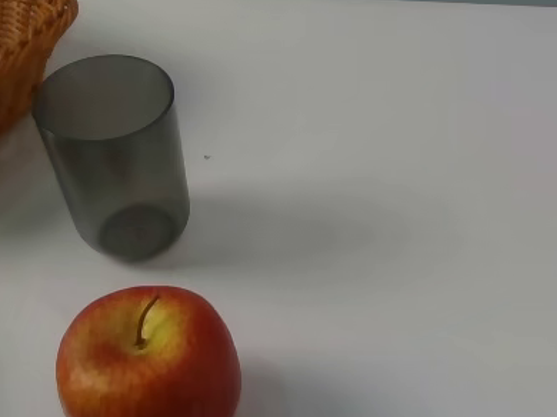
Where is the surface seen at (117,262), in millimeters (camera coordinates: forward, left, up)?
(492, 90, -30)

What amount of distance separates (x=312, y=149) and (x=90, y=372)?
9.43 inches

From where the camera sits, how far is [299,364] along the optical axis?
0.44m

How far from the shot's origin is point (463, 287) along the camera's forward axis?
468mm

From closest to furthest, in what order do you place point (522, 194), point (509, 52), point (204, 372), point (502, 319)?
point (204, 372)
point (502, 319)
point (522, 194)
point (509, 52)

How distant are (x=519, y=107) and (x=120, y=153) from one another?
0.28 meters

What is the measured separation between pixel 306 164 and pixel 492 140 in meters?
0.12

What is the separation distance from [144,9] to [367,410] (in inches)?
14.92

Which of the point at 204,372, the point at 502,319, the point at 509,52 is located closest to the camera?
the point at 204,372

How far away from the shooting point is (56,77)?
0.45m

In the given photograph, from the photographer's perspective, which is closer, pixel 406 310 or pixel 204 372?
pixel 204 372

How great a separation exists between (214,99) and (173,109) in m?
0.15

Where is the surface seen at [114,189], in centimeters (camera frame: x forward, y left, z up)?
(44.4, 8.3, 1.0)

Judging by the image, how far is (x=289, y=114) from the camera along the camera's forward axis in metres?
0.57

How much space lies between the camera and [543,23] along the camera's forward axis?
2.085 feet

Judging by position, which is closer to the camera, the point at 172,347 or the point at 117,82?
the point at 172,347

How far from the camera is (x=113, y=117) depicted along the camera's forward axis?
1.570 ft

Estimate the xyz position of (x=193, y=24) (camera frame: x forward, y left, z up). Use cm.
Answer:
(65.0, 6.2, 13.5)

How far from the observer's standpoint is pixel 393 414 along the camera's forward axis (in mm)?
416

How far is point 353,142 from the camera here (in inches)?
21.84

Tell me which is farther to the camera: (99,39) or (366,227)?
(99,39)

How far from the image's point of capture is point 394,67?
23.85 inches

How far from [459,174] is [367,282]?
0.10 meters
